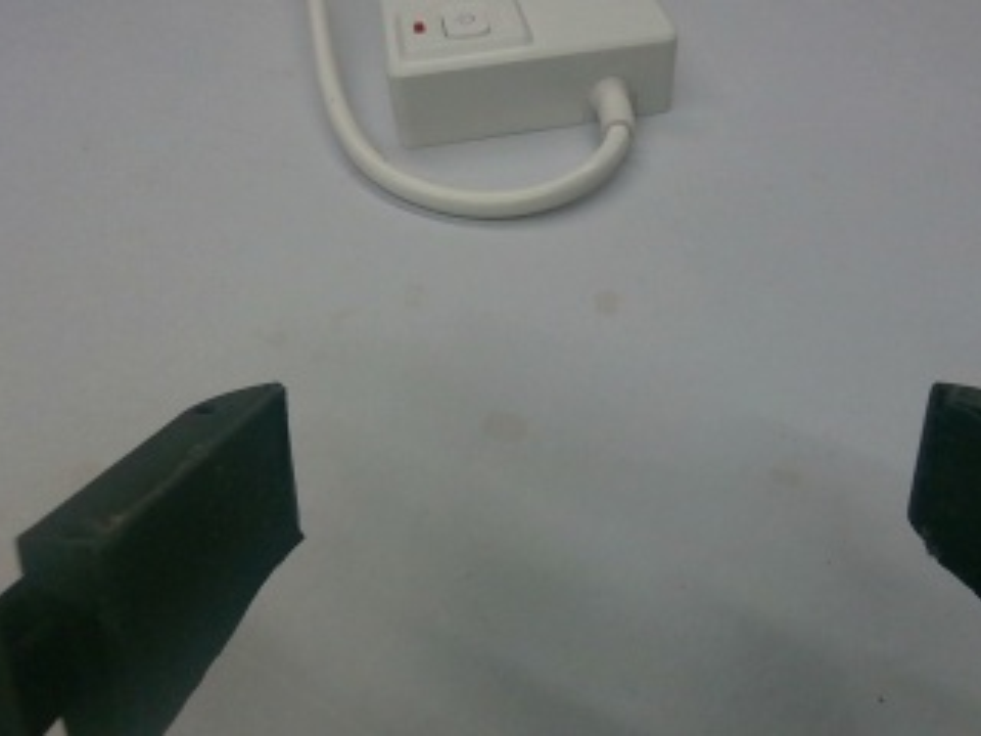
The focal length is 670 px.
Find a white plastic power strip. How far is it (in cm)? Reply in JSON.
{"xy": [501, 65], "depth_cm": 19.0}
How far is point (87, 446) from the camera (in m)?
0.143
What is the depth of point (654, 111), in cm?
21.1
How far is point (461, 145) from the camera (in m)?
0.203
